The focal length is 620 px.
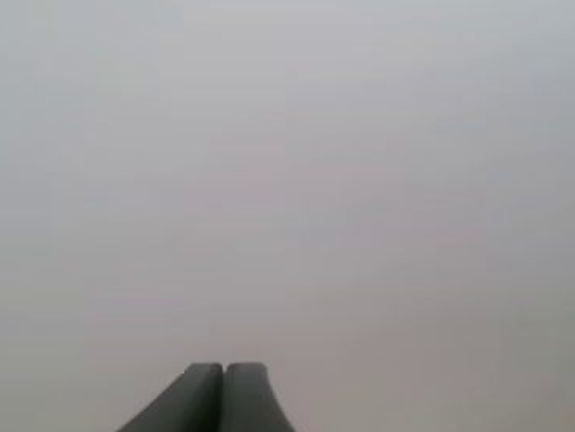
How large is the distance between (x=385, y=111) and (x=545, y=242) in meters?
0.178

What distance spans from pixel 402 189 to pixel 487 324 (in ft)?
0.462

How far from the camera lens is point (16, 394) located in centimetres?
54.7

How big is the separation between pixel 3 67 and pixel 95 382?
28.1cm

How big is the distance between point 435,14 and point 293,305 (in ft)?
0.886

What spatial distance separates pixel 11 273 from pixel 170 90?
21.3 centimetres

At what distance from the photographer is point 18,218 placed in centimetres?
53.0

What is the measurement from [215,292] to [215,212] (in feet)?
0.231

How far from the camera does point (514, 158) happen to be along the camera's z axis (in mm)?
515

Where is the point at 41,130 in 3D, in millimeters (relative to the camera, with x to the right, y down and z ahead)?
(-206, -72, 520)

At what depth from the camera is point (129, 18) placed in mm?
507

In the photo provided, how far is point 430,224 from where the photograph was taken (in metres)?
0.523

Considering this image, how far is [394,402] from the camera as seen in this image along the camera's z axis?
0.542m

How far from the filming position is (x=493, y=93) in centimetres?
51.0

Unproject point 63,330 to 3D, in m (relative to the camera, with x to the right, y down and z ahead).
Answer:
(-0.198, 0.101, 0.539)

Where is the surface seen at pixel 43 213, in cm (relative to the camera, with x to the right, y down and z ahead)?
(-21.0, -0.2, 52.9)

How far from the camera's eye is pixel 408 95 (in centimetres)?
51.2

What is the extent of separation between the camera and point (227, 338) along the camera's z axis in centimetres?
54.0
